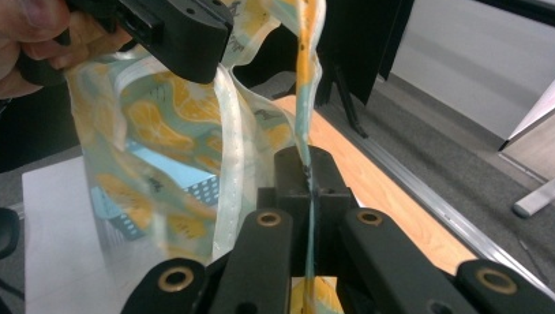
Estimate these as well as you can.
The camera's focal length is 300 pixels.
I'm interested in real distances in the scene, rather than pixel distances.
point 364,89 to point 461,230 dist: 0.75m
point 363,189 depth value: 0.56m
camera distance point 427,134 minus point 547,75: 0.35m
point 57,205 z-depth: 0.49m
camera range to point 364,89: 1.48m
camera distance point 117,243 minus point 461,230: -0.75m
